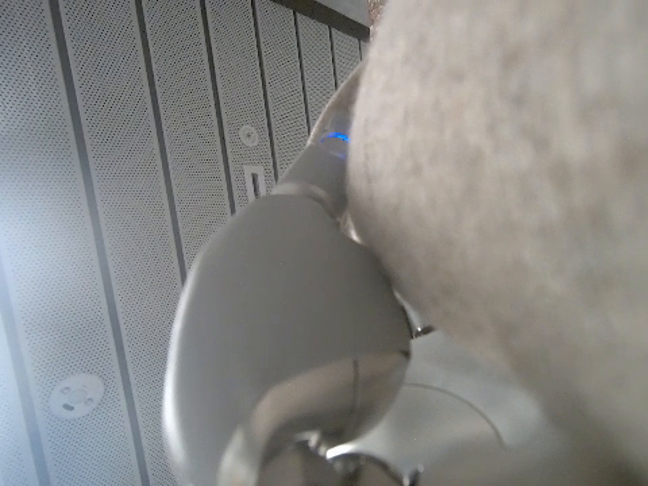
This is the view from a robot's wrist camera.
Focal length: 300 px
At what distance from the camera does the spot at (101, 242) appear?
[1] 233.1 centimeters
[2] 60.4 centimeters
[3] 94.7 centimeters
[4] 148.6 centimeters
3
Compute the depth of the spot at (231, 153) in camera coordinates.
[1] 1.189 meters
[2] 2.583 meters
1
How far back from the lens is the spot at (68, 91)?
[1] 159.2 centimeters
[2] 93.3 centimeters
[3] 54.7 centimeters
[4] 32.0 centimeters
2
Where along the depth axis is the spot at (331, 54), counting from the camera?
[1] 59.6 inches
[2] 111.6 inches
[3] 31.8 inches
1
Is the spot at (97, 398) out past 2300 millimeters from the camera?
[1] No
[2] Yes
1
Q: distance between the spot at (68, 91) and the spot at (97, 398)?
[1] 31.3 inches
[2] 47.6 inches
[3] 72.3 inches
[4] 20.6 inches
1
